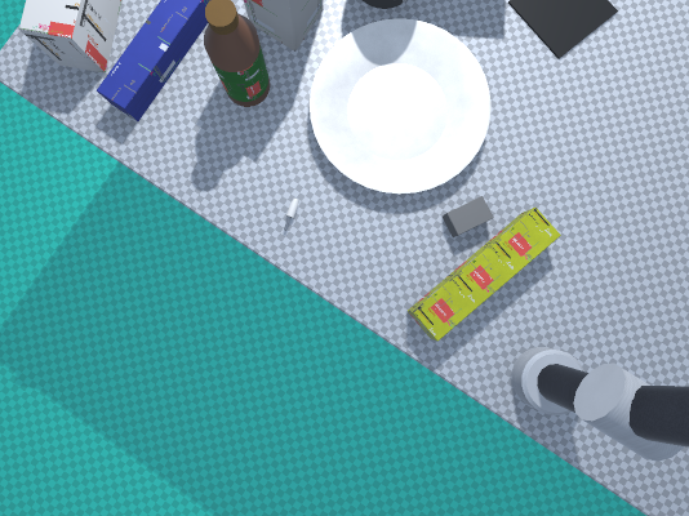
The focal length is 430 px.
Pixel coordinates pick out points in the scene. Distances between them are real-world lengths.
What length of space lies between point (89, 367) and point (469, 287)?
1.137 m

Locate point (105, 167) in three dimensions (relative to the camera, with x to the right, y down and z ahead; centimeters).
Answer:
(-70.4, -26.6, 124.1)

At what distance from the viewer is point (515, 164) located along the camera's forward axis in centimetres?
55.9

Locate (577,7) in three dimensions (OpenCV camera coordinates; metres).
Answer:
(0.296, -0.319, 0.577)

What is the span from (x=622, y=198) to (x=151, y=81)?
1.961 feet

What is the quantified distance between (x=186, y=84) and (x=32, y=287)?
1.001 m

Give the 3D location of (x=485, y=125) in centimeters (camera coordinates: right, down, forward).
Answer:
(17.0, -15.9, 53.8)

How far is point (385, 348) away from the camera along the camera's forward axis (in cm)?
122.9

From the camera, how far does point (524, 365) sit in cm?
50.8

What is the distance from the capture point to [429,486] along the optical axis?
1.200 m

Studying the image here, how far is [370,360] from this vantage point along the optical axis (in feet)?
4.017

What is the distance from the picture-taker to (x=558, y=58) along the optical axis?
0.573 meters

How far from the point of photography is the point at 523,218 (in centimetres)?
51.4

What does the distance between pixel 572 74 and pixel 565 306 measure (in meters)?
0.294

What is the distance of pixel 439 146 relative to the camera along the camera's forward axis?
1.805ft

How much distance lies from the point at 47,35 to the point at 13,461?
1.221 m

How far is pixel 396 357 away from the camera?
1228mm
